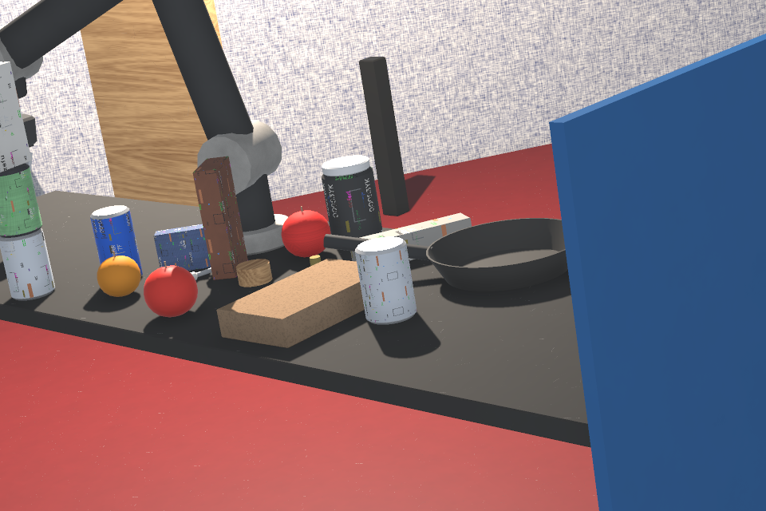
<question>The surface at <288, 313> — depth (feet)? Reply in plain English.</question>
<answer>Along the camera's viewing axis, the surface at <288, 313> is 7.7 feet out.</answer>
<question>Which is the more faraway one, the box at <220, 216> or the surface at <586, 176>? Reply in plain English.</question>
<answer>Between the surface at <586, 176> and the box at <220, 216>, the one that lies farther from the camera is the box at <220, 216>.</answer>
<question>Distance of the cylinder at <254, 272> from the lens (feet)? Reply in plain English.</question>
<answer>The camera sees the cylinder at <254, 272> at a depth of 8.7 feet.</answer>
